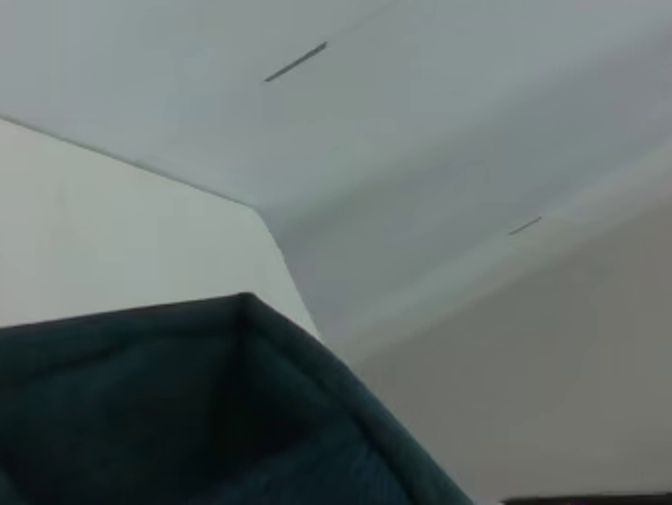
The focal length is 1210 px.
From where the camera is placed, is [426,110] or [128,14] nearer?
[128,14]

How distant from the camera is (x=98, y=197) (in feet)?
2.274

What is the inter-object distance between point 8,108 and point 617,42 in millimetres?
474

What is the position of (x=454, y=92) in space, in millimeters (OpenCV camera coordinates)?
(84, -115, 868)

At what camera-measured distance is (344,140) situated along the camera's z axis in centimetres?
86.9

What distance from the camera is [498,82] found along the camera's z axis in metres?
0.880

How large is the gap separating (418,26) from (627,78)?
1.049ft

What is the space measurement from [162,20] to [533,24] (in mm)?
298

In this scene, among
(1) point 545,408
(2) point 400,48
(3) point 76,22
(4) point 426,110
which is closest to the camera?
(3) point 76,22

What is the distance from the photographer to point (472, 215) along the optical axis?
1208mm

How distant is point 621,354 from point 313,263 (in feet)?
1.803

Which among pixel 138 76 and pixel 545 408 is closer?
pixel 138 76

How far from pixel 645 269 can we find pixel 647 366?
119 millimetres

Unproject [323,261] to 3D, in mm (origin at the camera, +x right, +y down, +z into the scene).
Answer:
(-12, 8, 1141)

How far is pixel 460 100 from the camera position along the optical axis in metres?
0.887

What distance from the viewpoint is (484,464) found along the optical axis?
1.553 meters

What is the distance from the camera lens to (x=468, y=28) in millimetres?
767

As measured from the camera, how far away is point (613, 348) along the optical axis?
152.0cm

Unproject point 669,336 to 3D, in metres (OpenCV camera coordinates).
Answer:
(0.402, 0.102, 1.502)

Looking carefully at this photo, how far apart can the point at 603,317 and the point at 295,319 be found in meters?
0.711

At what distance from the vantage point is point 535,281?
154.9cm

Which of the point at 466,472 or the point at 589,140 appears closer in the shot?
the point at 589,140

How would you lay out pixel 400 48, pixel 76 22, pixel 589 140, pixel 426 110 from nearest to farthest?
1. pixel 76 22
2. pixel 400 48
3. pixel 426 110
4. pixel 589 140
